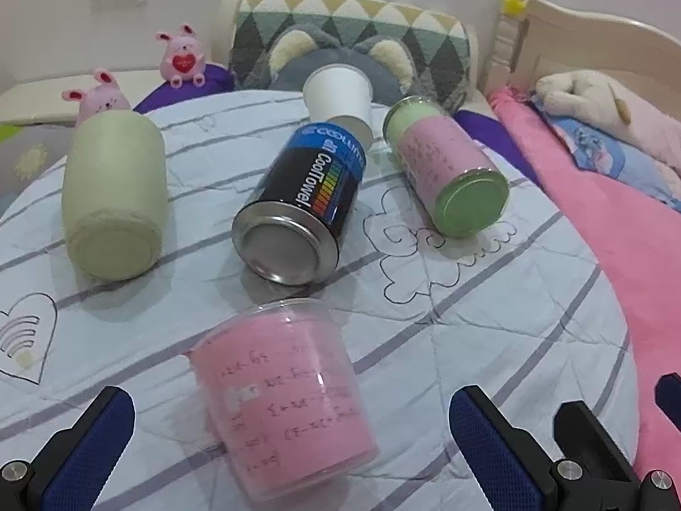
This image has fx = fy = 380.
1. To slide the pale green cylinder near (x=113, y=203) horizontally in the image until it touches the white paper cup near (x=336, y=91), which way does the pale green cylinder near (x=113, y=203) move, left or right?
right
2. If pixel size alone were used to judge real size, would that method underestimate or overestimate the white paper cup near (x=336, y=91) relative to the pale green cylinder near (x=113, y=203)?
underestimate
3. After swapping the pale green cylinder near (x=113, y=203) with the pink cup near (x=274, y=376), is the pale green cylinder near (x=113, y=203) on the left or right side of the pink cup near (x=274, y=376), as seen by the camera?
right
